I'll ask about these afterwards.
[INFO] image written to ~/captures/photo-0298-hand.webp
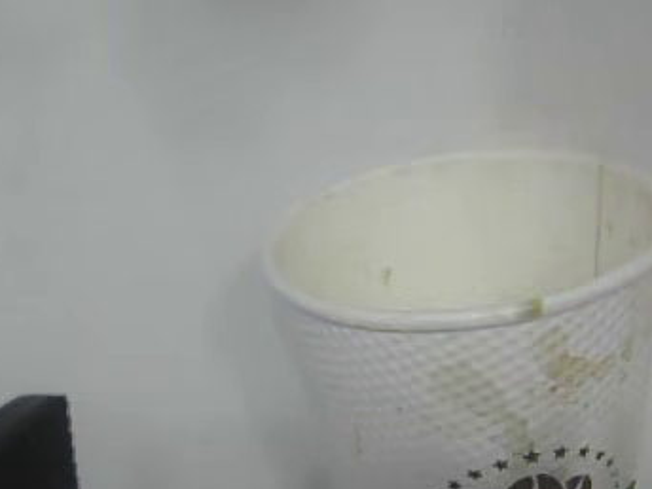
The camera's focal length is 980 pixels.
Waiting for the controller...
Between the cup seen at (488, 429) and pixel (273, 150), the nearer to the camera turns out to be the cup seen at (488, 429).
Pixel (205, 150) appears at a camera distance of 274 millimeters.
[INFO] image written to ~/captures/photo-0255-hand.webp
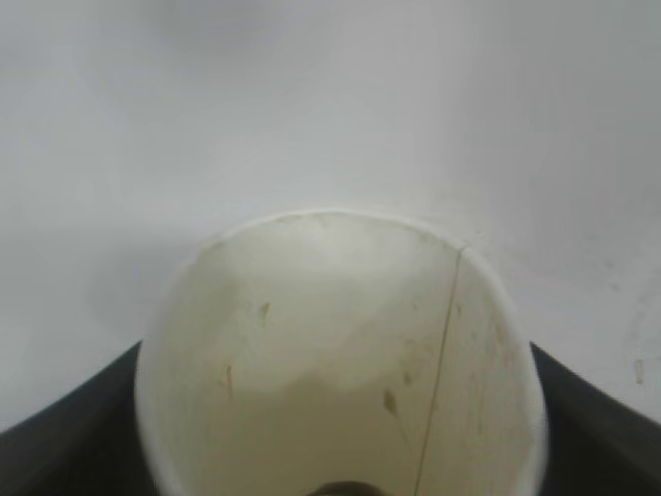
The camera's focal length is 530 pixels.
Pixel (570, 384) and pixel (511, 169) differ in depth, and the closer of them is pixel (570, 384).
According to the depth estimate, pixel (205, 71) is 142 millimeters from the camera.
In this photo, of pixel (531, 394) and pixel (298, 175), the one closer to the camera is pixel (531, 394).
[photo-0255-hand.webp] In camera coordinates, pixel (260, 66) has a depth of 137 millimeters.
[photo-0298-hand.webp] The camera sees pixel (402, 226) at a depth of 236 millimeters.
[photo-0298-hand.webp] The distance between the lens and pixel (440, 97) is 240 millimeters.
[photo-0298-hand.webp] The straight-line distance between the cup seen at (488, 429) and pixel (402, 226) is 70 millimeters.
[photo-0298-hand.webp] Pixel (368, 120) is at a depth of 251 millimeters.
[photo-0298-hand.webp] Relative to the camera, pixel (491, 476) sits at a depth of 185 millimeters.
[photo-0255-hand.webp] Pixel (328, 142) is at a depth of 143 millimeters.
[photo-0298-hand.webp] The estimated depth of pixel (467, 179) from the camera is 238 millimeters.
